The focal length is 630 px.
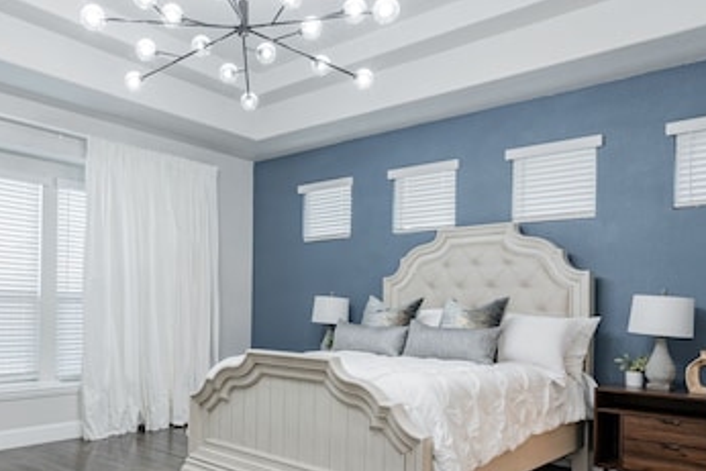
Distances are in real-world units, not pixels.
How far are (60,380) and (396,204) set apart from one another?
313cm

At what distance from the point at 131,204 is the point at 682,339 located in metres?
4.02

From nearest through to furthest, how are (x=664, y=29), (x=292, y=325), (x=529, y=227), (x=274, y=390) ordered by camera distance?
(x=274, y=390) → (x=664, y=29) → (x=529, y=227) → (x=292, y=325)

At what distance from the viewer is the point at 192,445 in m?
3.57

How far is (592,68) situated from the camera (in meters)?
4.43

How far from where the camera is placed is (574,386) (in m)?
4.13

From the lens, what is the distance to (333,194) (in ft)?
19.5

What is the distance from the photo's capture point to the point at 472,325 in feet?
14.1

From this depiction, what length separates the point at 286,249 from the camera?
6.20 metres

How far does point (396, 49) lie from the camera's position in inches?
184

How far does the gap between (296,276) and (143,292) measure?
153 centimetres

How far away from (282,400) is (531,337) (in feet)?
5.85

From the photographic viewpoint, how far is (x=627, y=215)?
4502 millimetres

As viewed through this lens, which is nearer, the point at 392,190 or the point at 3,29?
the point at 3,29

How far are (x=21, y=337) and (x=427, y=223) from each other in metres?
3.35

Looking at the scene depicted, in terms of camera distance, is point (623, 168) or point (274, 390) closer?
point (274, 390)

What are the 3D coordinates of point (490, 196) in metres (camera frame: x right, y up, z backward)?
(0.98, 0.26, -5.03)

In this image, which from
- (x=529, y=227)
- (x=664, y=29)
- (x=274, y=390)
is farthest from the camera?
(x=529, y=227)

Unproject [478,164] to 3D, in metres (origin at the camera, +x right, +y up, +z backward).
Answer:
(0.90, 0.51, -5.12)

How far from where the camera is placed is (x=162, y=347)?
524 cm

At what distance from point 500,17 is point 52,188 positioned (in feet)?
11.2

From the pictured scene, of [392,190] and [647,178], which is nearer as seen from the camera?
[647,178]

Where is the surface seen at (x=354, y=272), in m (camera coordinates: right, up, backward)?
(-0.02, -0.34, -5.68)
